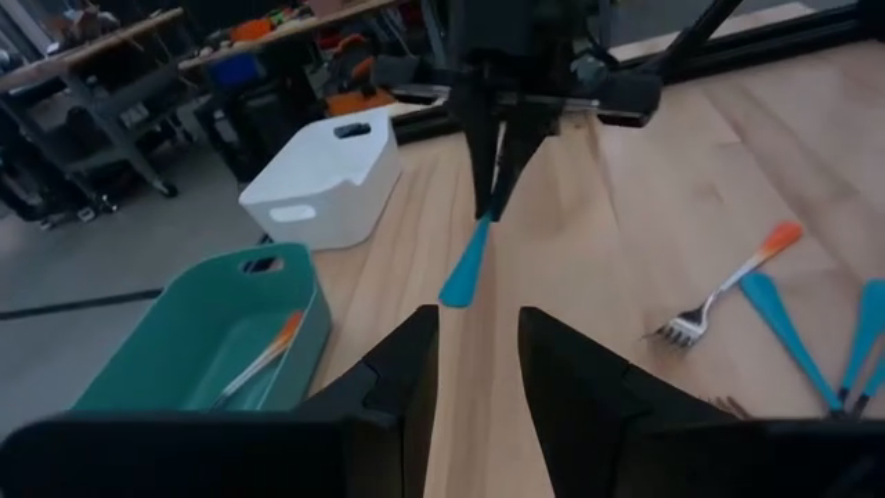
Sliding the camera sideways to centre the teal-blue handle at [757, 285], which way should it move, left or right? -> right
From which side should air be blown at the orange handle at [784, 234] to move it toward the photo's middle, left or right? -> right
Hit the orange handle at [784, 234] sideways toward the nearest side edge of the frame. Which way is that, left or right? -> right
